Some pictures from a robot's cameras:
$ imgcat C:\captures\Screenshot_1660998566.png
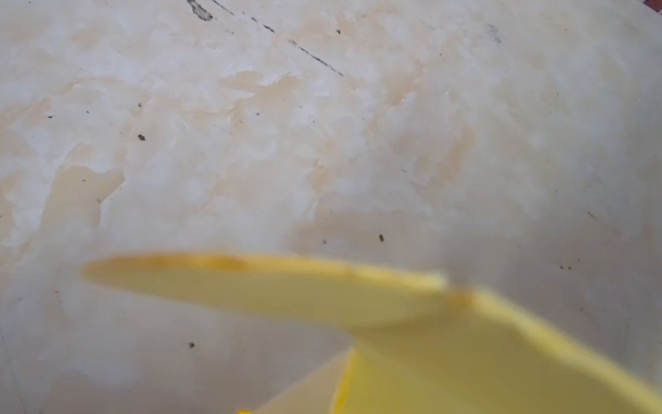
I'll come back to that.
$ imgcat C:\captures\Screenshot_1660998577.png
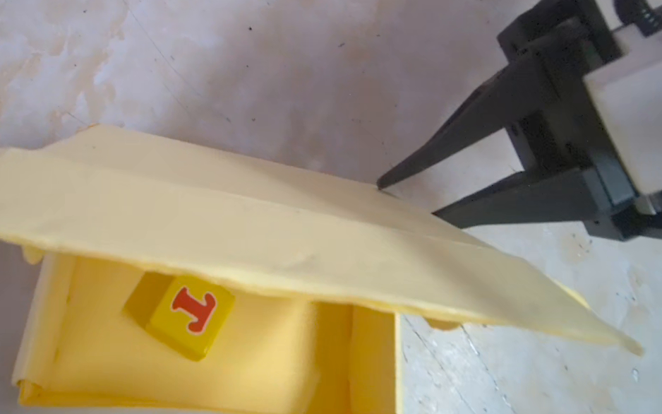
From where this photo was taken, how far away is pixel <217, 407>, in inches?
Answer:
Pixel <217, 407> lies at roughly 8.5 inches from the camera.
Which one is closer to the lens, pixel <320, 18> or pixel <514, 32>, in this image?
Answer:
Of pixel <320, 18> and pixel <514, 32>, nearest the camera position is pixel <514, 32>.
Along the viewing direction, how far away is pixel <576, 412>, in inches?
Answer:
The picture puts pixel <576, 412> at a depth of 11.6 inches.
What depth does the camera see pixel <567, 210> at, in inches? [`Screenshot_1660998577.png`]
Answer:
In camera coordinates, pixel <567, 210> has a depth of 8.0 inches.
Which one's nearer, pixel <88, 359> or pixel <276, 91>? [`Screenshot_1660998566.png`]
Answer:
Of pixel <88, 359> and pixel <276, 91>, the camera is closer to pixel <88, 359>.
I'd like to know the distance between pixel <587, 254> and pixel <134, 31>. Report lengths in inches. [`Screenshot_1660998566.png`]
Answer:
Taking depth into account, pixel <587, 254> and pixel <134, 31> are 11.7 inches apart.
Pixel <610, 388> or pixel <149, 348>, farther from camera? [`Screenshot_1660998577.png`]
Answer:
Between pixel <610, 388> and pixel <149, 348>, the one lying at greater depth is pixel <610, 388>.
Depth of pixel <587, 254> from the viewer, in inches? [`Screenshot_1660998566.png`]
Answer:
In camera coordinates, pixel <587, 254> has a depth of 11.9 inches.
